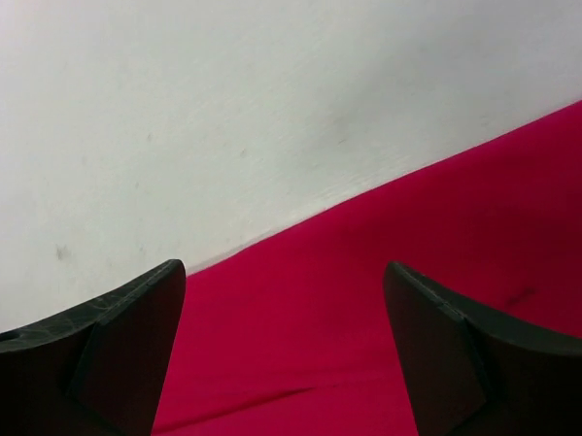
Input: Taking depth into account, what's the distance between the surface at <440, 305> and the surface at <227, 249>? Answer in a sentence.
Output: A straight line from the surface at <440, 305> to the surface at <227, 249> would be 0.187 m long.
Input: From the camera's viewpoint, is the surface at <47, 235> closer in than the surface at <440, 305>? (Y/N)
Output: N
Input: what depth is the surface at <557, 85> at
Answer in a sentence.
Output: The image puts the surface at <557, 85> at a depth of 0.190 m.
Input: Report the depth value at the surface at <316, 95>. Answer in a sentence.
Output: Looking through the camera, the surface at <316, 95> is about 0.235 m away.
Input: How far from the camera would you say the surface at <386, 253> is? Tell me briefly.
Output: The surface at <386, 253> sits 0.224 m from the camera.
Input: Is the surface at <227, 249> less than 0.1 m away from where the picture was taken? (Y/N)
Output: N
